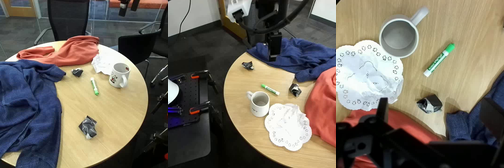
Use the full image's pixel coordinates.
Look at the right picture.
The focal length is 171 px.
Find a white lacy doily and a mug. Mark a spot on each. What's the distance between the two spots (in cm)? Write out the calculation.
White lacy doily: pixel (365, 77), depth ≈ 50.7 cm
Mug: pixel (398, 36), depth ≈ 46.5 cm
Difference in the image plane ≈ 14.8 cm
Depth difference = 50.7 - 46.5 = 4.2 cm
Distance = √(difference in the image plane² + depth difference²) = √(14.8² + 4.2²) = 15.4 cm
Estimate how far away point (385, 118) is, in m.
0.128
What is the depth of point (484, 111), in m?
0.153
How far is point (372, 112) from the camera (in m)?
0.548
